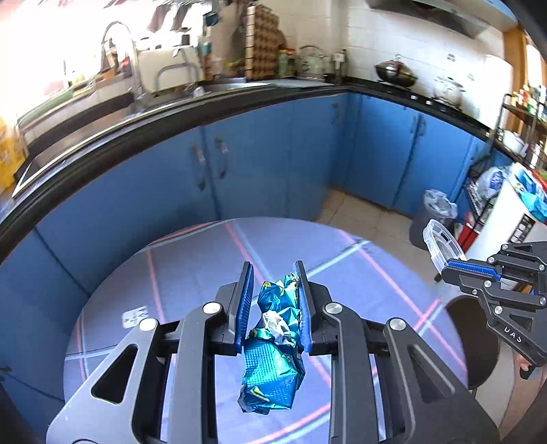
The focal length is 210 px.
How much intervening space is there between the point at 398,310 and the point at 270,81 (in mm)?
966

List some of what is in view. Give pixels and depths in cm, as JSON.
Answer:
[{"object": "crumpled blue foil wrapper", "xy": [273, 345], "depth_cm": 8.4}]

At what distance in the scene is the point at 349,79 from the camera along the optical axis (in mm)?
1386

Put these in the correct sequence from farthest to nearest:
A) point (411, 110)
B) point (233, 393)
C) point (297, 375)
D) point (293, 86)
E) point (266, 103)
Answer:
point (411, 110)
point (293, 86)
point (266, 103)
point (233, 393)
point (297, 375)

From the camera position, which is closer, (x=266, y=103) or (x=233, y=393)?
(x=233, y=393)

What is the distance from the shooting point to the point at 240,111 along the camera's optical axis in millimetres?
452

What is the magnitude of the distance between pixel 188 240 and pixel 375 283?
0.301 m

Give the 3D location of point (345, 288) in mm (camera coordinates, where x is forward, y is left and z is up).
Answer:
(267, -100, -95)

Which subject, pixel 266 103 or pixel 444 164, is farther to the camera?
pixel 444 164

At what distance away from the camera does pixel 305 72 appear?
3.729 ft

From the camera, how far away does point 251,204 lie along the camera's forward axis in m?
0.644

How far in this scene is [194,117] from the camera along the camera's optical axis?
0.356 m

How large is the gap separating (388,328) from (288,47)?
1.688 metres

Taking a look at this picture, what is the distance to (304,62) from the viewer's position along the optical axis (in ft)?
3.615

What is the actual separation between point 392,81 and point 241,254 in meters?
1.462

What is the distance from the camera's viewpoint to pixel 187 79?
2.224ft

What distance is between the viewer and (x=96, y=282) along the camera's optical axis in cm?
27.2

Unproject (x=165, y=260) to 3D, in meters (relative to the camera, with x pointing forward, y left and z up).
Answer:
(0.297, 0.169, -0.065)
